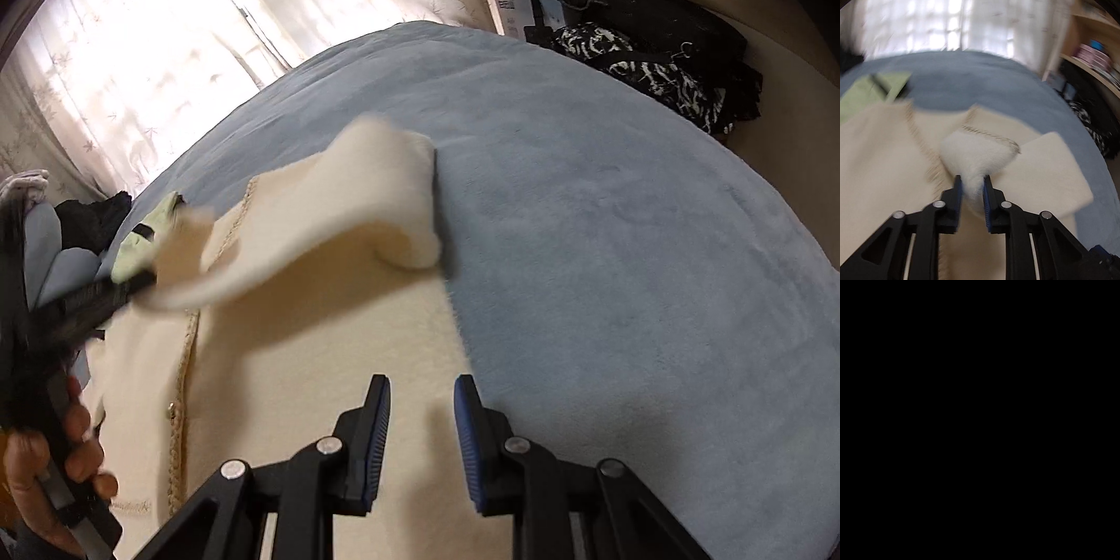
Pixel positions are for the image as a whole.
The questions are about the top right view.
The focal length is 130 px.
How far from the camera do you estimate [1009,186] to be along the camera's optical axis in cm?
21.1

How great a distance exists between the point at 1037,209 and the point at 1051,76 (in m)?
1.26

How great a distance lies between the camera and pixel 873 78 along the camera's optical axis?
34.2 cm

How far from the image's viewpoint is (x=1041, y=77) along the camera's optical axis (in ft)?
3.48

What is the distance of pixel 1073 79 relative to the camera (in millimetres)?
736

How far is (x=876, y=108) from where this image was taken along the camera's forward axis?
0.25 m

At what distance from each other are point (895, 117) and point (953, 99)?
18.7cm

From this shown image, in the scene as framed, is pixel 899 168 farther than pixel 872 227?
Yes

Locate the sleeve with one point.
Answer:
(977, 151)

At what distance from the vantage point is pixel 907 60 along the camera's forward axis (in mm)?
612

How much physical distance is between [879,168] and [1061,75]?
1304 mm

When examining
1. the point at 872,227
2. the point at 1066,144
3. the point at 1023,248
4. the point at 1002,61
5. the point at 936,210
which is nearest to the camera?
the point at 1023,248

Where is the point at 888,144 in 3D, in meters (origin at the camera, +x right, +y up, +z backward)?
(-0.188, -0.008, -0.226)

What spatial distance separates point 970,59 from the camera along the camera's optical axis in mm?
711

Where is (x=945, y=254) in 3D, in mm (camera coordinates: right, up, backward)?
(-44, -157, -128)

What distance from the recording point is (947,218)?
6.8cm

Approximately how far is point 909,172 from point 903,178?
16 mm

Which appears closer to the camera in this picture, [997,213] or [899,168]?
[997,213]
